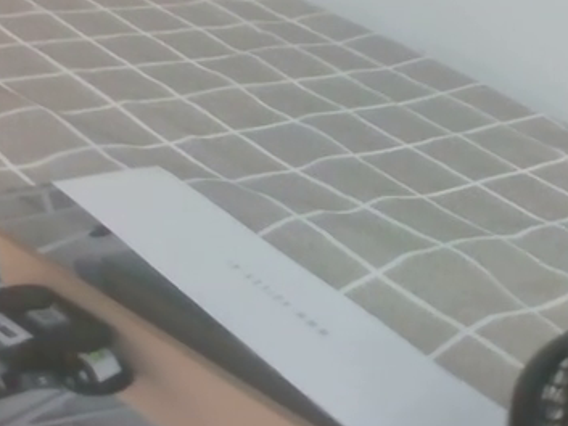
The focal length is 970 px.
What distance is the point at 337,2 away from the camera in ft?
2.35

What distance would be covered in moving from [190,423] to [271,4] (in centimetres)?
50.5

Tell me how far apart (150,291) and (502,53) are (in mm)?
366

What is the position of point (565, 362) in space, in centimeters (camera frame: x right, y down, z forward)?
(4.9, 2.6, 16.6)

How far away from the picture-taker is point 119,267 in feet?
1.07

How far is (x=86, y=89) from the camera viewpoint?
1.707 ft

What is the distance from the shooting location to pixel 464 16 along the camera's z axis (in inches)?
24.66

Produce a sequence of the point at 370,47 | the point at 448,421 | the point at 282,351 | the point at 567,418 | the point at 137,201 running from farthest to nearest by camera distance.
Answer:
1. the point at 370,47
2. the point at 137,201
3. the point at 282,351
4. the point at 448,421
5. the point at 567,418

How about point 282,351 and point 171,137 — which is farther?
point 171,137

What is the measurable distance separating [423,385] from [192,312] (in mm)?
76

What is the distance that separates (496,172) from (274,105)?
128 millimetres

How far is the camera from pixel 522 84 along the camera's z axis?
23.64 inches

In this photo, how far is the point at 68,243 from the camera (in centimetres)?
33.5

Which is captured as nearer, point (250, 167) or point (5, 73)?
point (250, 167)

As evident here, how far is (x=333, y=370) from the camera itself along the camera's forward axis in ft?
0.94

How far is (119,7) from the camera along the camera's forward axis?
2.168 ft

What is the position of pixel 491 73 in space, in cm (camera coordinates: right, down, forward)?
(13.2, -8.9, 61.7)

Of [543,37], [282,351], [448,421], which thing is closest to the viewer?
[448,421]

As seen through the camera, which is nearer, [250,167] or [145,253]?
[145,253]

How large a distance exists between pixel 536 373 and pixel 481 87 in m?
0.47

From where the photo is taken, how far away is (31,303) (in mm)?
300

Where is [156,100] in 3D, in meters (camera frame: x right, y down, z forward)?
(-0.066, -0.059, 0.519)

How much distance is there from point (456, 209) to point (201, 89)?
172 mm
